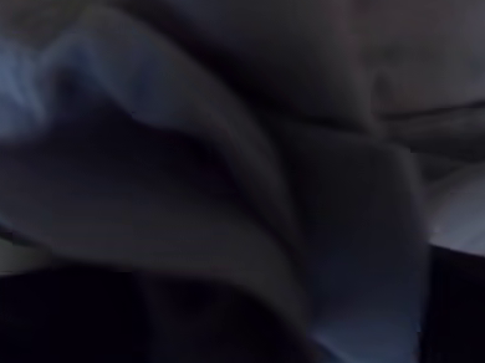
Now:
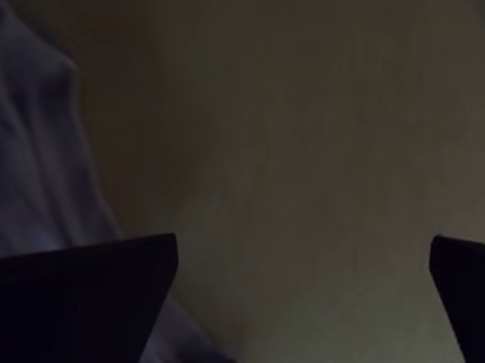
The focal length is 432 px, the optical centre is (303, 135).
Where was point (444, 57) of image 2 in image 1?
out of view
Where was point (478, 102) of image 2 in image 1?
out of view
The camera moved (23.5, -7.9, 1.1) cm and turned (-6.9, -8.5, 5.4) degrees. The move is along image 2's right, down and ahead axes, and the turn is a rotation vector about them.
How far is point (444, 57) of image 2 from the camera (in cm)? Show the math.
In image 1: out of view, so can't triangulate
Estimated depth ≈ 24.1 cm
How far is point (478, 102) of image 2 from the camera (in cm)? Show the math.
In image 1: out of view, so can't triangulate
Estimated depth ≈ 25.3 cm
